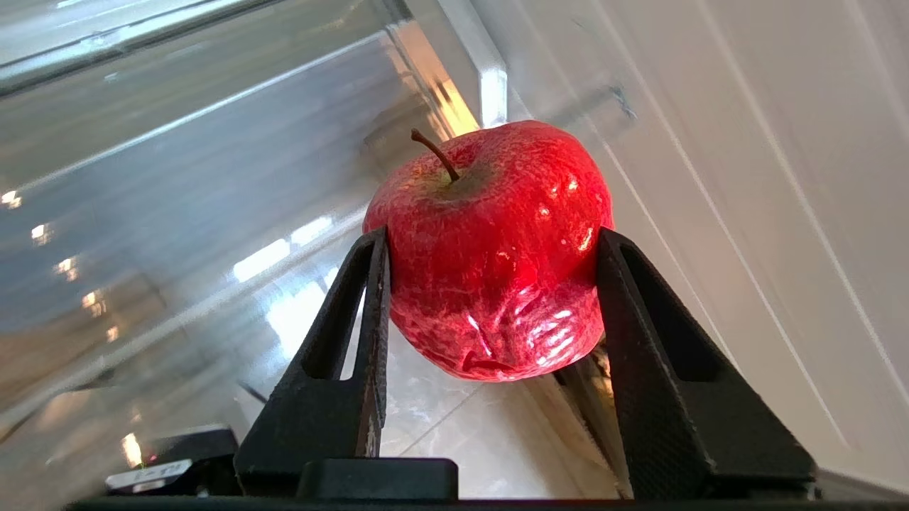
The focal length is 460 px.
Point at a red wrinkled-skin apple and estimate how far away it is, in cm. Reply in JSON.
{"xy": [493, 221], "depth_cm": 10.9}
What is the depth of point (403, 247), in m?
0.119
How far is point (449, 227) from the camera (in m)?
0.112
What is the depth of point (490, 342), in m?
0.116
